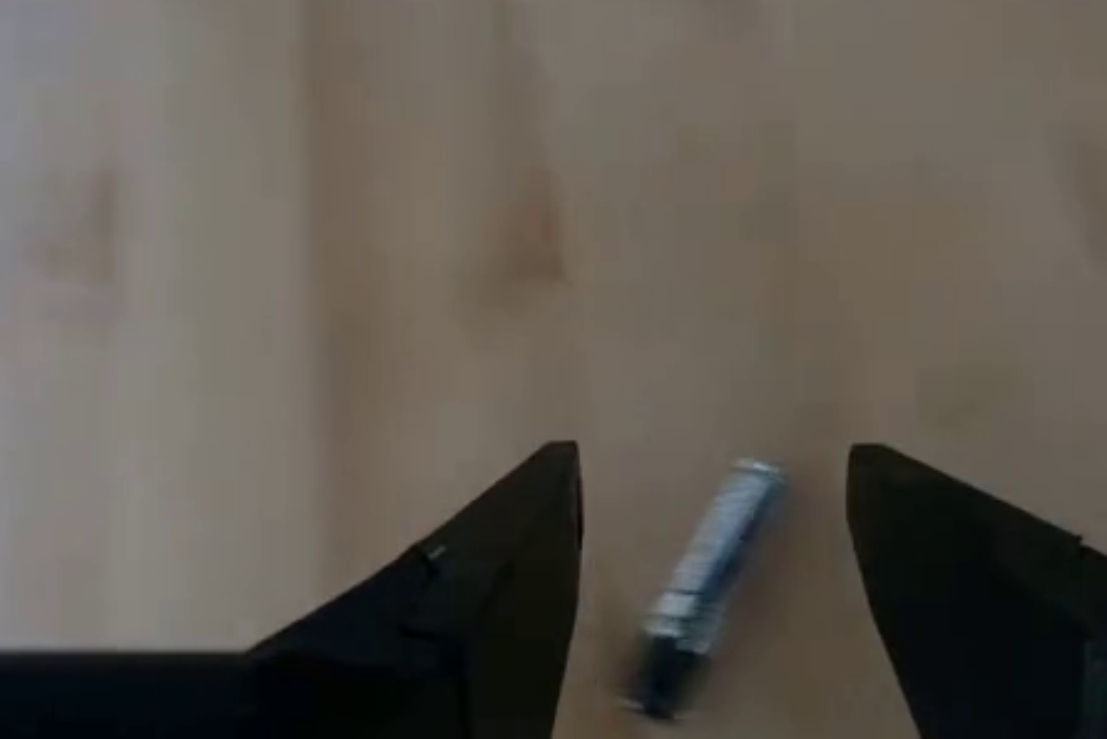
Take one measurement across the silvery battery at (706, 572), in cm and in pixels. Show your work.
Physical size ≈ 4.3 cm
Opposite edges: (645, 713), (756, 460)
Size in the image = √((756 − 645)² + (713 − 460)²) = 276 px
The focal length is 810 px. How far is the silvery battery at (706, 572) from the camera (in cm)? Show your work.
Distance = focal length × physical size / size in the image = 810 × 4.3 / 276 = 12.6 cm
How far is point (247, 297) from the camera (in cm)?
15.7
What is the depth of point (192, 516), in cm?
14.7
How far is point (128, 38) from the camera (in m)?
0.179
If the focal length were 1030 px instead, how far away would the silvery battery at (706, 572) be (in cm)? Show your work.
Distance = focal length × physical size / size in the image = 1030 × 4.3 / 276 = 16.0 cm
